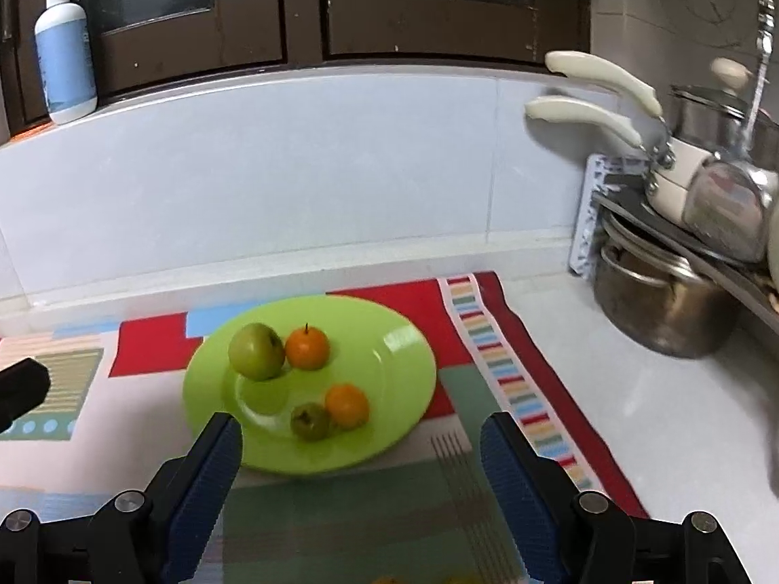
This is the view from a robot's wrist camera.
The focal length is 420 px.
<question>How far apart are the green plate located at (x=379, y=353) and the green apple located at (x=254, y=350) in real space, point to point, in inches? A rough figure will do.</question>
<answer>5 inches.</answer>
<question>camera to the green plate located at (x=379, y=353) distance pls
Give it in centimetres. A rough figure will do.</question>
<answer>39 centimetres.</answer>
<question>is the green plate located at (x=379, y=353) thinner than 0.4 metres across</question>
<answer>Yes.</answer>
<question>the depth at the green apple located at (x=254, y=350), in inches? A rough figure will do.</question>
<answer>14 inches.</answer>
